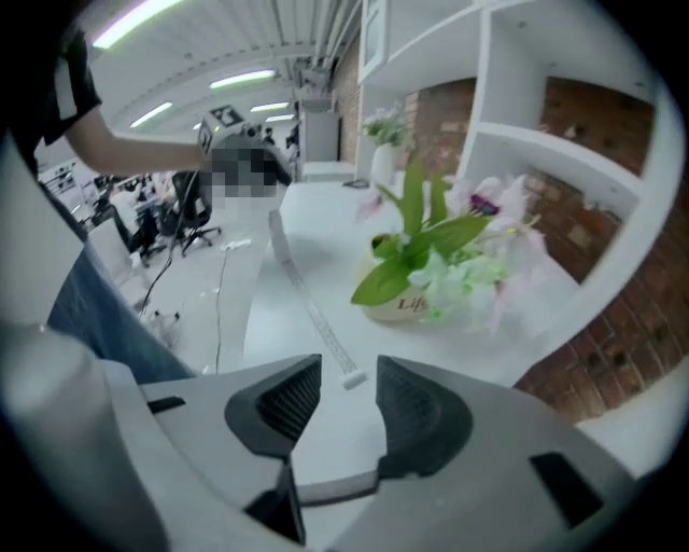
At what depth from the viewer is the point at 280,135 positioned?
4.038 meters

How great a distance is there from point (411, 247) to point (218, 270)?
70.56 inches

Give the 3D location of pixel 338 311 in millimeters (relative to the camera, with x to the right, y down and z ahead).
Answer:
(-13, 45, 212)

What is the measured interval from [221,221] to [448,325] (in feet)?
10.022

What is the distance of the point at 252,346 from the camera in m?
0.166

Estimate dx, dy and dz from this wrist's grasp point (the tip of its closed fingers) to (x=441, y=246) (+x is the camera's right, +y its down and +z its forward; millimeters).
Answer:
(76, -76, 3)

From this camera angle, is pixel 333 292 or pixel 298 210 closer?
pixel 333 292

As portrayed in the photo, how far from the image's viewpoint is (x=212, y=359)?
75.2 centimetres

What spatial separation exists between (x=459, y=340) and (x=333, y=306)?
17.4 cm

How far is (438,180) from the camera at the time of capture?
4.31 inches

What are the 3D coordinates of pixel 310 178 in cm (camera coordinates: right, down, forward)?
(-30.6, -79.9, 118.0)

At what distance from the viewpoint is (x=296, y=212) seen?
462 mm

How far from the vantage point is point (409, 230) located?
0.120 meters

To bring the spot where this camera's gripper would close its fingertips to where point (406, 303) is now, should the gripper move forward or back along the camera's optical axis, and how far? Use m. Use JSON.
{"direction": "forward", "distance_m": 0.068}

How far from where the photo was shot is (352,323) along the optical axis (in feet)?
0.651

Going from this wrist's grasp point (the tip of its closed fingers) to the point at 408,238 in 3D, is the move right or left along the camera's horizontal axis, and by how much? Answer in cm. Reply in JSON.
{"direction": "right", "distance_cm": 5.3}

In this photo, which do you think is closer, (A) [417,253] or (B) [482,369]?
(A) [417,253]

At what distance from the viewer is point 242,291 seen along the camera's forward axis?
116.0cm

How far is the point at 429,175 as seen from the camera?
64.9 cm

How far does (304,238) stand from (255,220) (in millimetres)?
2298

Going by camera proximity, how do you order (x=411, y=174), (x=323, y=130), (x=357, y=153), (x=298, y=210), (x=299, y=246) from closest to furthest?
(x=411, y=174) → (x=299, y=246) → (x=298, y=210) → (x=357, y=153) → (x=323, y=130)

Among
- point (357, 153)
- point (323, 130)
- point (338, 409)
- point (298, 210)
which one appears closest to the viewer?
point (338, 409)

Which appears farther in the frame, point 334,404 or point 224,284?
point 224,284

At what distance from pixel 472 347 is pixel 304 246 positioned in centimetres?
33.2

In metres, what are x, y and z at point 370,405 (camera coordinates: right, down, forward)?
(0.021, 0.123, 0.130)

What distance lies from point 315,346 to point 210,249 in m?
2.178

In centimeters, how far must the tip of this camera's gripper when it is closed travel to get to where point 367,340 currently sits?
8.4
